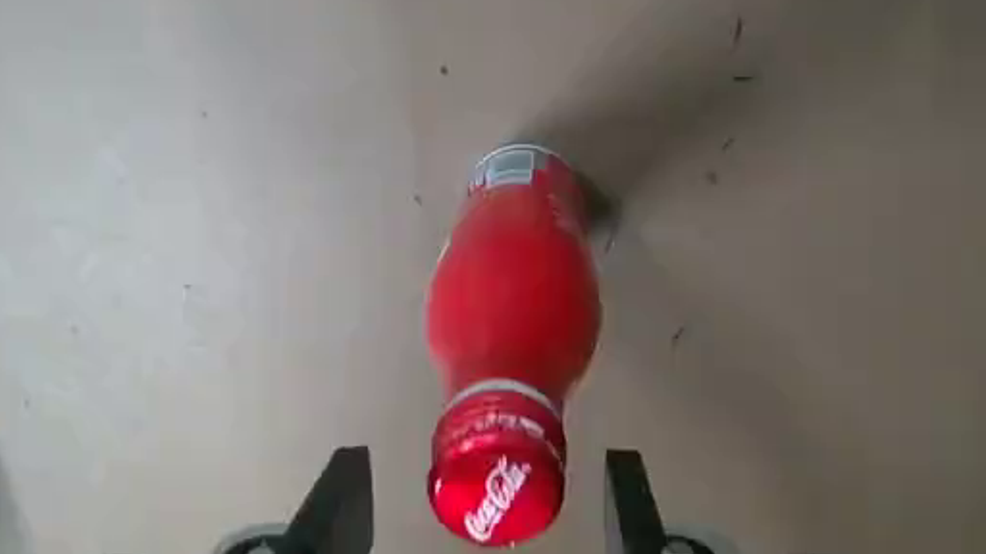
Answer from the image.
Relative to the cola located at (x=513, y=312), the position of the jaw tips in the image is lower.
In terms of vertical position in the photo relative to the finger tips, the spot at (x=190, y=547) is further down.
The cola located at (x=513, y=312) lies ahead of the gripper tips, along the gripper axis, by 1.3 inches.
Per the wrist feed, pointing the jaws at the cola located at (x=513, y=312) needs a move up.
